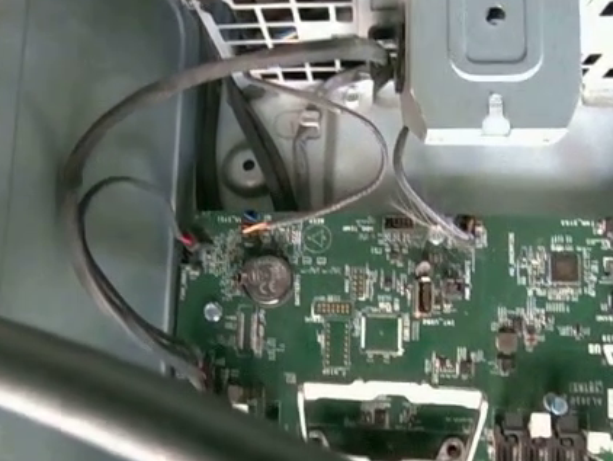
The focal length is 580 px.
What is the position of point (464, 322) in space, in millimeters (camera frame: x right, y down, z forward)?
(65, 38, 238)

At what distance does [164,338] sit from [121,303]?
0.026m

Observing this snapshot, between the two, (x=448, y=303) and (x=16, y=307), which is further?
(x=448, y=303)

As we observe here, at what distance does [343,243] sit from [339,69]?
7.6cm

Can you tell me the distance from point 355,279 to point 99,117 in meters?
0.122

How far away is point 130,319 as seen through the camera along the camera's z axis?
0.168 meters

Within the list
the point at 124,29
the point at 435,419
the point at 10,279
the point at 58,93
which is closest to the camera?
the point at 10,279

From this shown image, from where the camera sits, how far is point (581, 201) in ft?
0.837

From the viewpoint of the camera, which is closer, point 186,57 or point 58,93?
point 58,93

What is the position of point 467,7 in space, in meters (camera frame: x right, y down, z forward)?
(0.047, -0.066, 0.172)

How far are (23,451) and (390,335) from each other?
0.480 feet

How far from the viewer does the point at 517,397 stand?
0.759ft

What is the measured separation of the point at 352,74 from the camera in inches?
9.79

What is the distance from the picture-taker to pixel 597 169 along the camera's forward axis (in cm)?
25.7

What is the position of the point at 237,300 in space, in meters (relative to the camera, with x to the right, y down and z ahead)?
(-0.030, 0.031, 0.249)

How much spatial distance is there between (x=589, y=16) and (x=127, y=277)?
0.186 m

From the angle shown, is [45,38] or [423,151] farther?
[423,151]

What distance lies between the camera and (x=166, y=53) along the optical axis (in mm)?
241

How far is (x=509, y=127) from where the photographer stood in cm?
16.6

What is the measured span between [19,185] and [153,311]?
0.103m

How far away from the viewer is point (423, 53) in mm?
172

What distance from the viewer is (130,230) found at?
0.671 feet

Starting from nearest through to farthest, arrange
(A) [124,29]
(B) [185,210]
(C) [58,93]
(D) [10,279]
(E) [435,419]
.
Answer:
1. (D) [10,279]
2. (C) [58,93]
3. (A) [124,29]
4. (E) [435,419]
5. (B) [185,210]
